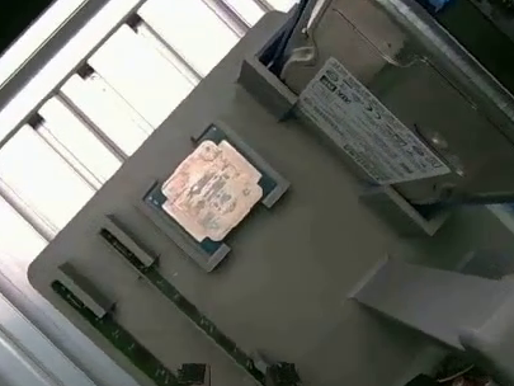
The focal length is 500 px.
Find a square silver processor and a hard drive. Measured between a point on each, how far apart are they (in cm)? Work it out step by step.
Square silver processor: pixel (213, 193), depth: about 26.3 cm
Hard drive: pixel (420, 108), depth: about 16.5 cm
Difference across the image: about 7.2 cm
Depth difference = 26.3 - 16.5 = 9.8 cm
Straight-line distance = sqrt(difference across the image^2 + depth difference^2) = sqrt(7.2^2 + 9.8^2) = 12.2 cm
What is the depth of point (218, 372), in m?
0.28
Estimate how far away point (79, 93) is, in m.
0.28
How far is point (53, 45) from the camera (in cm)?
28.0
